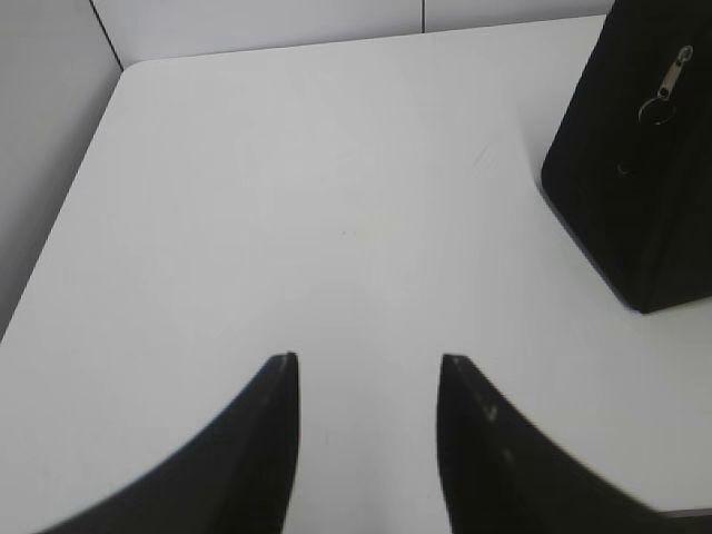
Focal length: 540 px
how far is the bag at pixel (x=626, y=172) away from the gripper tips
A rough figure will do.

About 34 cm straight-line.

